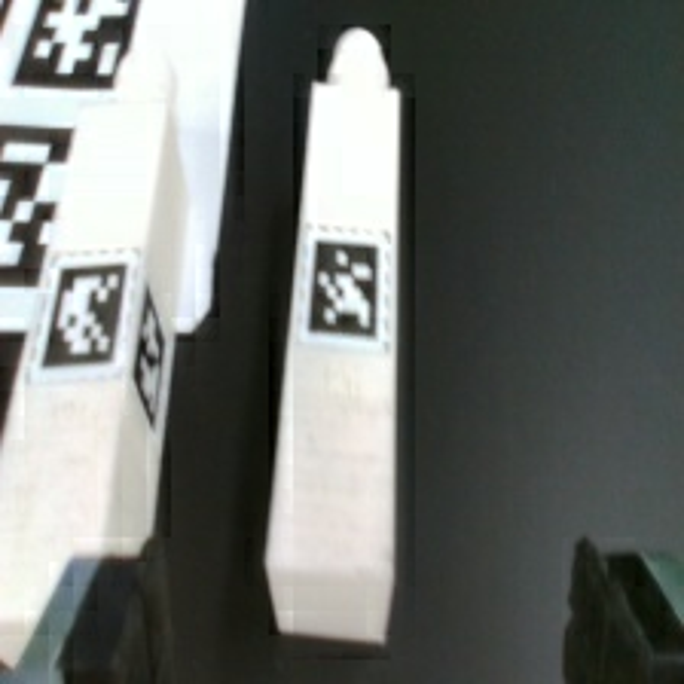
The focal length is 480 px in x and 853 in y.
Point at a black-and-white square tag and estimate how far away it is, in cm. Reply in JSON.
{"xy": [71, 44], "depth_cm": 22.6}
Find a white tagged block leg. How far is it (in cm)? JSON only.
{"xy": [331, 529], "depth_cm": 11.6}
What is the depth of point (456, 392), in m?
0.17
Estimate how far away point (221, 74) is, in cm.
22.2
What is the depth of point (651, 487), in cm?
15.5
